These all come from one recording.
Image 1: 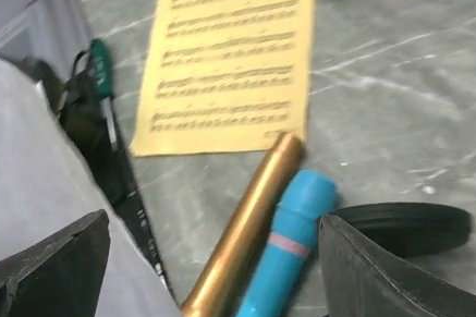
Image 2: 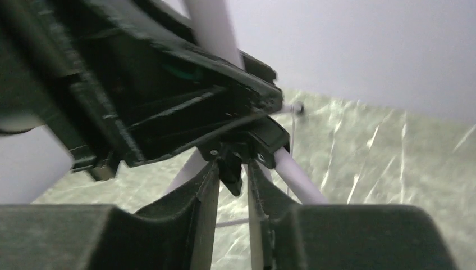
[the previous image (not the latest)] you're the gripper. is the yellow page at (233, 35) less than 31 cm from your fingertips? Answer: Nope
